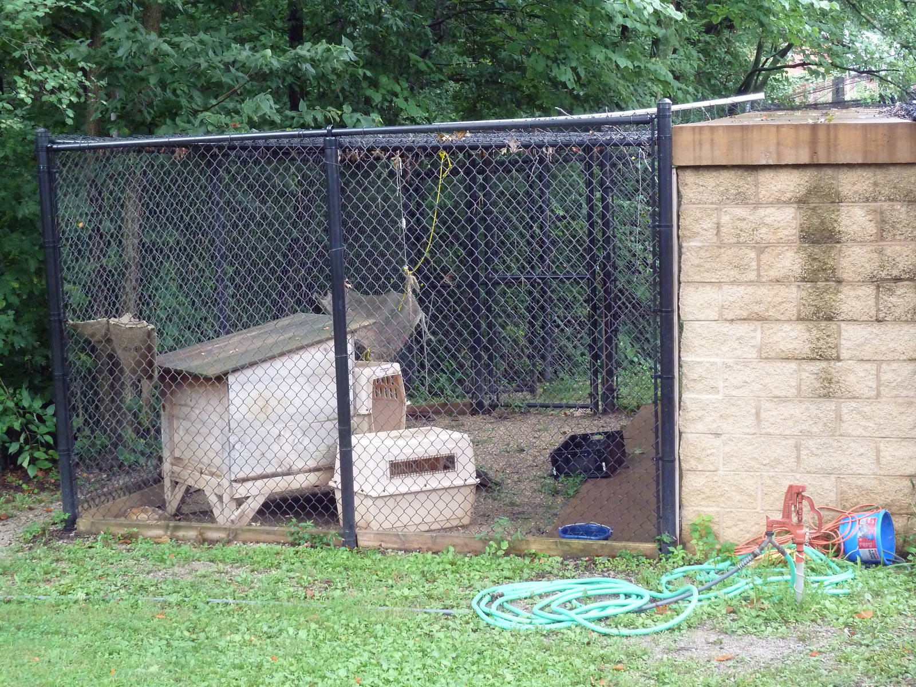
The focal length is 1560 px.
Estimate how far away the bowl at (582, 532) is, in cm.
890.0
